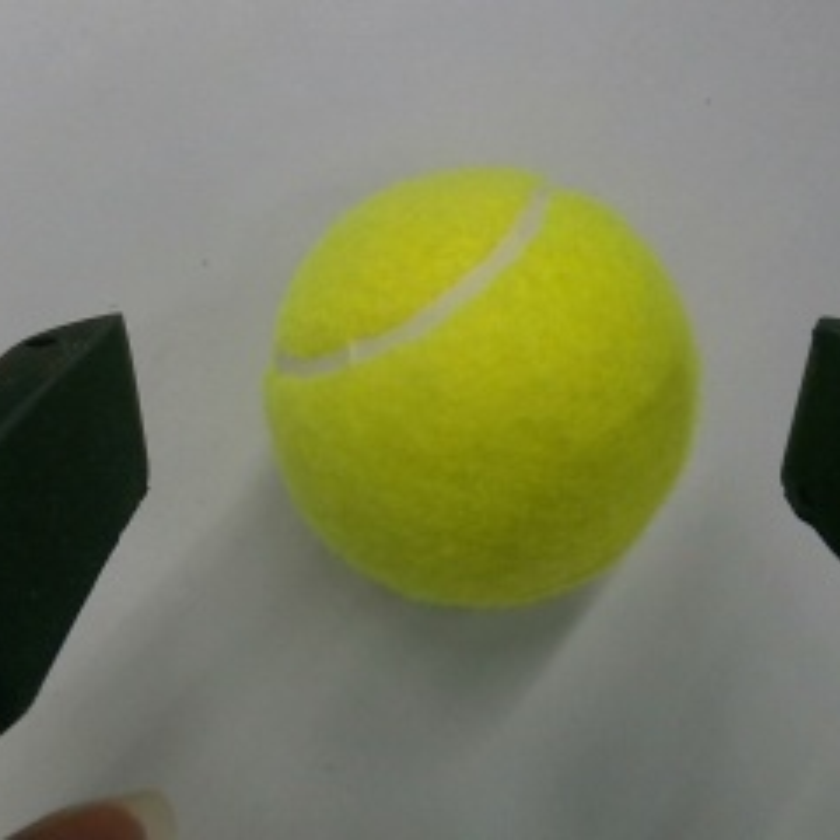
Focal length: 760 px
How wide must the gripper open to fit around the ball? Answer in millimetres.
~60mm
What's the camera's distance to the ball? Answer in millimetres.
~90mm
